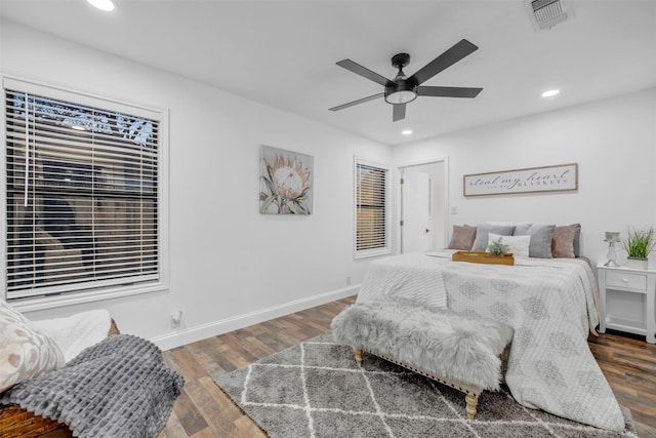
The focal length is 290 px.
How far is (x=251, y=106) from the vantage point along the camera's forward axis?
10.5 ft

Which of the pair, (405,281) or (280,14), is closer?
(280,14)

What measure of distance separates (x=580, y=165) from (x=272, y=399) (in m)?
4.00

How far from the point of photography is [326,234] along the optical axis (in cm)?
403

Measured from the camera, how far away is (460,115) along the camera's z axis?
3.62 m

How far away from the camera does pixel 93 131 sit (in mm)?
2266

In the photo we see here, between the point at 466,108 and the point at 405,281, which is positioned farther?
the point at 466,108

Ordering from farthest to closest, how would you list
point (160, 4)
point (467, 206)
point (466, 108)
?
point (467, 206), point (466, 108), point (160, 4)

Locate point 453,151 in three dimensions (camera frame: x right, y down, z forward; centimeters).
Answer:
(189, -102, 432)

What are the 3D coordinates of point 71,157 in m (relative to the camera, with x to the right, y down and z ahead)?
(-1.94, -0.46, 2.16)

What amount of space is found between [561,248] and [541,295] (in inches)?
65.1

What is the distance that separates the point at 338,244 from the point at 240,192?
5.60 feet

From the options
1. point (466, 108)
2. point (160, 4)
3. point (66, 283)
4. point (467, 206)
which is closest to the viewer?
point (160, 4)

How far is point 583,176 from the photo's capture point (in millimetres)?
3285

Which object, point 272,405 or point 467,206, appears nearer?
point 272,405

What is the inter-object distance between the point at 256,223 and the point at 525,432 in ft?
9.07

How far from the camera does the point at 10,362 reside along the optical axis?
771 mm

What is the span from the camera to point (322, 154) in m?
3.96

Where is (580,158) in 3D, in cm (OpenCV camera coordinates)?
(291, -70, 330)

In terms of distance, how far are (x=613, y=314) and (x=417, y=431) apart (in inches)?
111

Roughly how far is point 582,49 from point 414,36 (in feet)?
4.43

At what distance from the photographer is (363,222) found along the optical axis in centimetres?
466

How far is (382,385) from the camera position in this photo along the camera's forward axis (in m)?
2.00
